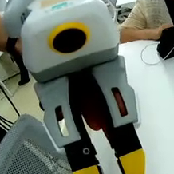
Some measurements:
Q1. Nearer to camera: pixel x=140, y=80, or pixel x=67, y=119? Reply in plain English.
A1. Weighing pixel x=140, y=80 against pixel x=67, y=119 for camera distance, the nearer is pixel x=67, y=119.

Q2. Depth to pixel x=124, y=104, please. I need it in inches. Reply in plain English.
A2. The distance from the camera to pixel x=124, y=104 is 5.2 inches.

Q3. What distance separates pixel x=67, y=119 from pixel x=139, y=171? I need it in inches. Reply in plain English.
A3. Measured point to point, pixel x=67, y=119 and pixel x=139, y=171 are 2.8 inches apart.

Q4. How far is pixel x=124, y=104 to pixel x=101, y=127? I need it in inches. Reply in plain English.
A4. The 3D distance between pixel x=124, y=104 and pixel x=101, y=127 comes to 1.5 inches.

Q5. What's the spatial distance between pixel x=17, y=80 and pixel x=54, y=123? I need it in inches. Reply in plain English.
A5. The distance from pixel x=17, y=80 to pixel x=54, y=123 is 141.9 inches.

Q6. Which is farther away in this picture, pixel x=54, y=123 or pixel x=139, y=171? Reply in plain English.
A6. Between pixel x=54, y=123 and pixel x=139, y=171, the one lying at greater depth is pixel x=54, y=123.

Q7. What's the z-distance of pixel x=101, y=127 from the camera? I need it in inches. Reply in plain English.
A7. Pixel x=101, y=127 appears at a camera distance of 6.1 inches.

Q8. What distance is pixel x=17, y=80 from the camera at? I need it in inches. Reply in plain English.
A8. The camera is separated from pixel x=17, y=80 by 134.3 inches.

